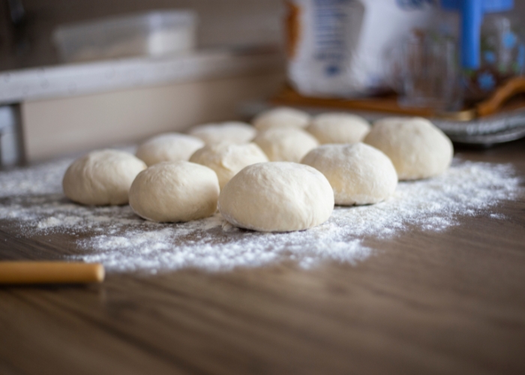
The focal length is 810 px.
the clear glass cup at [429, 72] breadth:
2.8 inches
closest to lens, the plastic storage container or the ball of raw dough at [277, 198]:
The ball of raw dough
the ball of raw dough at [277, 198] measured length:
3.4 inches
